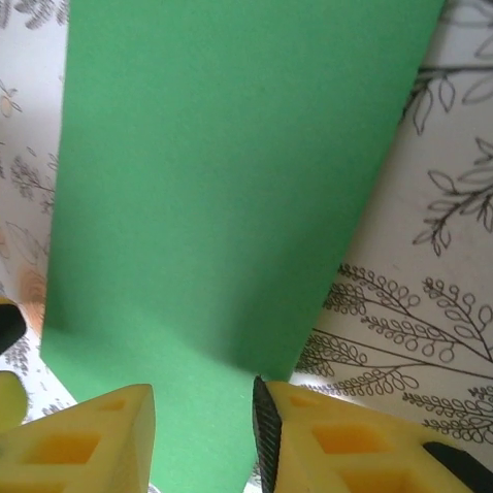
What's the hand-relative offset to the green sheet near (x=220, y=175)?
right: 0.3 centimeters, up: 4.7 centimeters, forward: 2.3 centimeters
